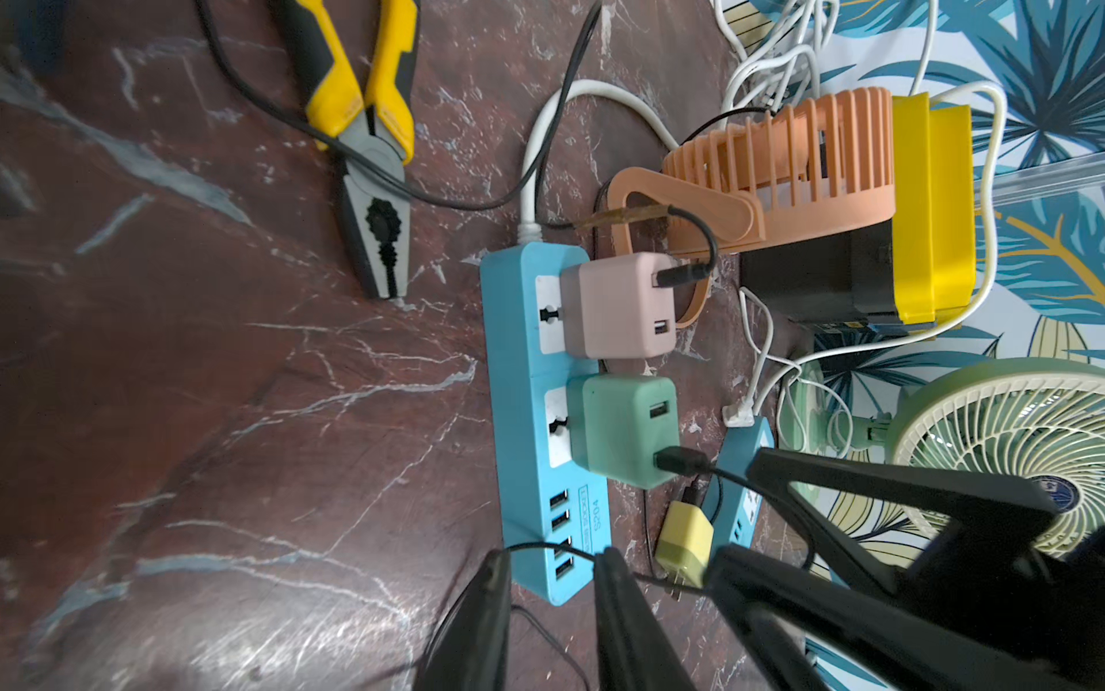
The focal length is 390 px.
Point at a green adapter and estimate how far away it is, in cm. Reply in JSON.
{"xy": [623, 416], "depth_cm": 15.8}
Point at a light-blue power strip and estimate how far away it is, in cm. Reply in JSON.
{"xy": [554, 502], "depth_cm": 18.4}
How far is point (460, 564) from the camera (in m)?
0.179
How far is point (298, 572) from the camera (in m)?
0.134
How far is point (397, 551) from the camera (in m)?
0.158
